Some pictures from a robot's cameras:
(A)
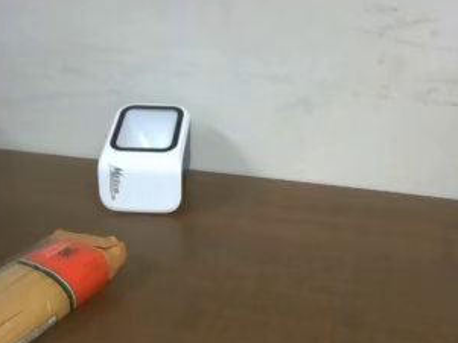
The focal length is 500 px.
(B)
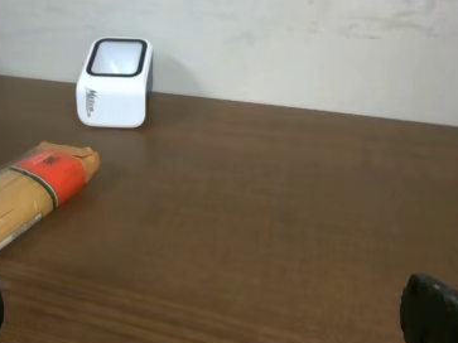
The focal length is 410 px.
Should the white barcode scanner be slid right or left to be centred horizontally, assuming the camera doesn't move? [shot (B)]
Right.
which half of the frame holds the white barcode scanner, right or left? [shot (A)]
Left.
